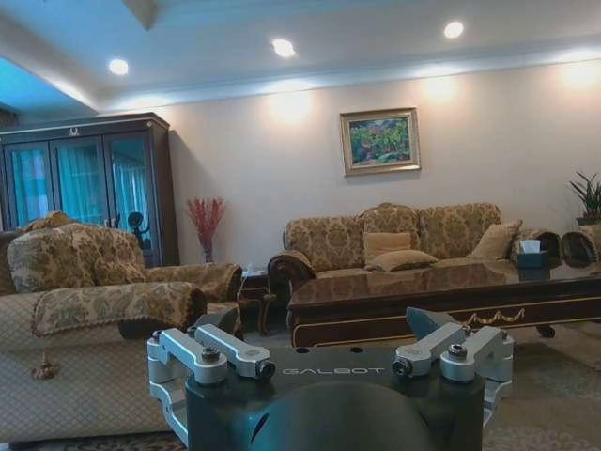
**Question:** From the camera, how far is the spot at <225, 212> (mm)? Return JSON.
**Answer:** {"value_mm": 3921}

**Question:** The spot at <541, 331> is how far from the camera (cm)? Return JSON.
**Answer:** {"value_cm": 235.9}

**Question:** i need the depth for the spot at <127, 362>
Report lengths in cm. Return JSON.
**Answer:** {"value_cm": 155.8}

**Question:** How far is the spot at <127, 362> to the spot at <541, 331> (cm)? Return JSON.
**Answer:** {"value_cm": 241.4}

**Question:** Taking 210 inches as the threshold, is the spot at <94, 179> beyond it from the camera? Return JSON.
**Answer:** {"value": false}

